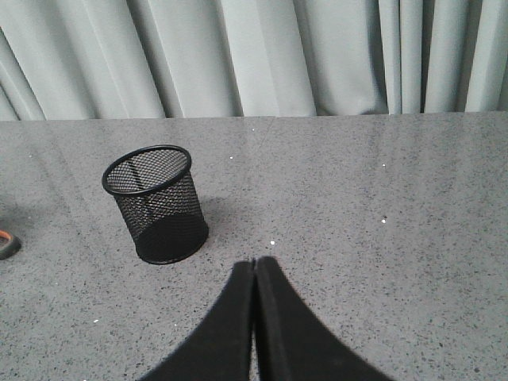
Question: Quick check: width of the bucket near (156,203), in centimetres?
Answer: 7.5 cm wide.

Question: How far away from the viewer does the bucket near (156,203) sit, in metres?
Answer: About 0.362 m from the camera.

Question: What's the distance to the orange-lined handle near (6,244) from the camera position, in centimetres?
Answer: I'd say 46.7 cm.

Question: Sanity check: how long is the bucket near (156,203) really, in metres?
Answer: close to 0.126 m

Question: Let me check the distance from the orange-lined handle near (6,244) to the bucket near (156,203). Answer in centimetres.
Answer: They're about 23.5 cm apart.

